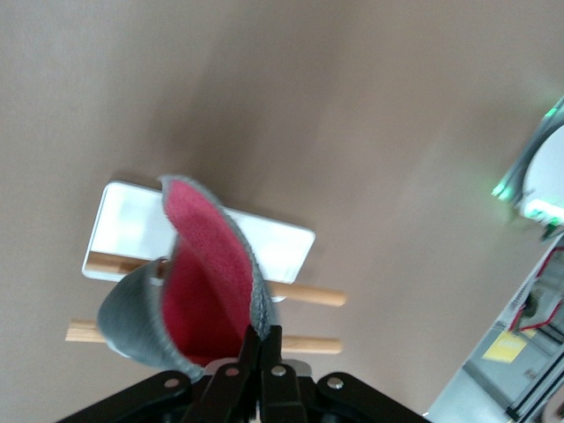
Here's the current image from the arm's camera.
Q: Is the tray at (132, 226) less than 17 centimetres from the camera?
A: no
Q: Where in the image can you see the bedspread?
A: not in view
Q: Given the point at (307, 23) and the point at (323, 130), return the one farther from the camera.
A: point at (323, 130)
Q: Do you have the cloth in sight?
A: yes
